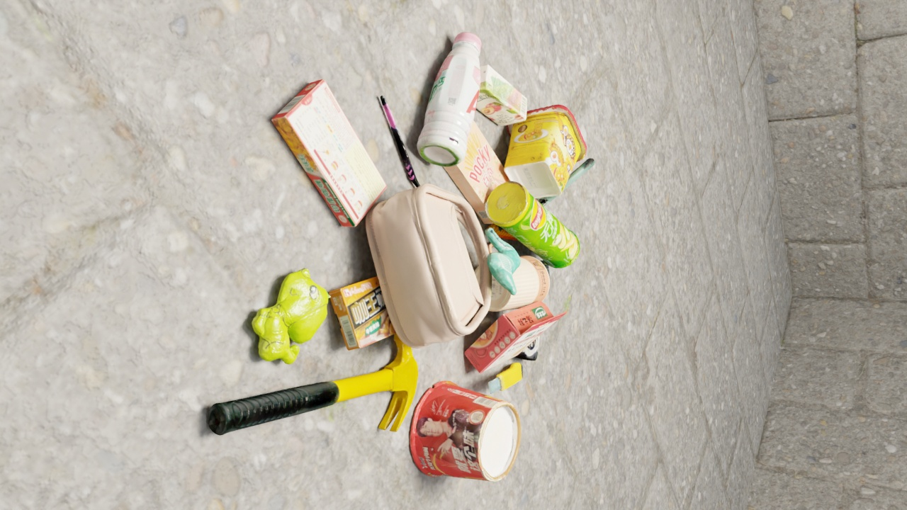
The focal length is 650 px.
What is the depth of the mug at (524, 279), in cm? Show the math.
Edge pixels: (491, 283), (550, 283)
Real span: about 9.2 cm
Apparent span = 550 - 491 = 59 px
Distance = focal length * real span / apparent span = 650 * 9.2 / 59 = 101.4 cm
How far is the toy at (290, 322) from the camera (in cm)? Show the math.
Edge pixels: (316, 283), (260, 357)
Real span: about 10.2 cm
Apparent span = sqrt((316 - 260)^2 + (357 - 283)^2) = 93 px
Distance = focal length * real span / apparent span = 650 * 10.2 / 93 = 71.3 cm
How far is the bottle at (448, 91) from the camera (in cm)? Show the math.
Edge pixels: (470, 32), (436, 165)
Real span: about 19.2 cm
Apparent span = sqrt((470 - 436)^2 + (165 - 32)^2) = 137 px
Distance = focal length * real span / apparent span = 650 * 19.2 / 137 = 91.1 cm
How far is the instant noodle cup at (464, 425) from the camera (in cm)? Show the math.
Edge pixels: (409, 431), (520, 431)
Real span: about 15.6 cm
Apparent span = 520 - 409 = 111 px
Distance = focal length * real span / apparent span = 650 * 15.6 / 111 = 91.4 cm
